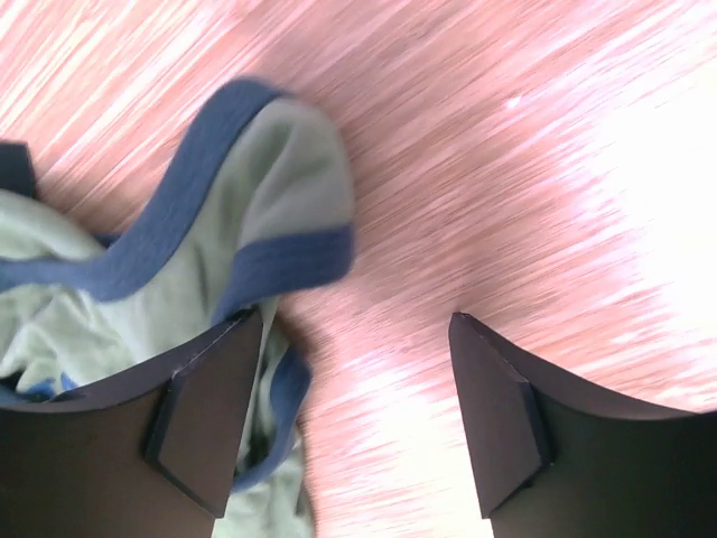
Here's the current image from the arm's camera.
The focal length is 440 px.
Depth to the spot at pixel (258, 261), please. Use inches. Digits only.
5.4
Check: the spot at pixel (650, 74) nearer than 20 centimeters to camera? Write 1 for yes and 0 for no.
1
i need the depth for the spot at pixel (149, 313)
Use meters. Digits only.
0.165
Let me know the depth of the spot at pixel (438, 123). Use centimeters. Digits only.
13.5
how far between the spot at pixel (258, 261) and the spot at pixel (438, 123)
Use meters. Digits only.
0.070
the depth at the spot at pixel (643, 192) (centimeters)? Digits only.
12.5
